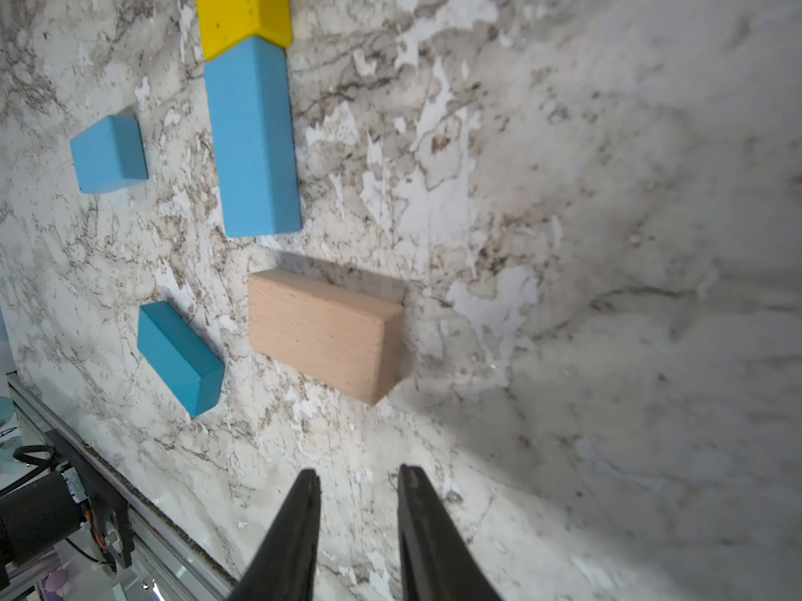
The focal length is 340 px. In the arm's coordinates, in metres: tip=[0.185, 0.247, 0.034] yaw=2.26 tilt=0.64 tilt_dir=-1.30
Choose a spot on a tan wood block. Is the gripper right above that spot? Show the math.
Tan wood block: pixel (321, 326)
Spot straight below the gripper: (403, 433)
Gap right in the image ≈ -0.024 m
Gap up in the image ≈ 0.037 m
Image right, in the arm's axes = (cos(yaw), sin(yaw)) = (cos(2.26), sin(2.26)) = (-0.636, 0.772)
Image up, in the arm's axes = (-sin(yaw), cos(yaw)) = (-0.772, -0.636)
Move = gap right * image right + gap up * image up = -0.024 * (-0.636, 0.772) + 0.037 * (-0.772, -0.636) = (-0.013, -0.042) m
New position = tip + move = (0.185, 0.247) + (-0.013, -0.042) = (0.172, 0.205) m
Length of the move = sqrt((-0.013)^2 + (-0.042)^2) = 0.044 m
Lined up (within 0.02 m)? 0.044 >= 0.02, so no
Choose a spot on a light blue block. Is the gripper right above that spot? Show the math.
Light blue block: pixel (247, 86)
Spot straight below the gripper: (403, 433)
Gap right in the image ≈ -0.052 m
Gap up in the image ≈ 0.109 m
Image right, in the arm's axes = (cos(yaw), sin(yaw)) = (cos(2.26), sin(2.26)) = (-0.636, 0.772)
Image up, in the arm's axes = (-sin(yaw), cos(yaw)) = (-0.772, -0.636)
Move = gap right * image right + gap up * image up = -0.052 * (-0.636, 0.772) + 0.109 * (-0.772, -0.636) = (-0.051, -0.109) m
New position = tip + move = (0.185, 0.247) + (-0.051, -0.109) = (0.134, 0.138) m
Length of the move = sqrt((-0.051)^2 + (-0.109)^2) = 0.120 m
Lined up (within 0.02 m)? 0.120 >= 0.02, so no
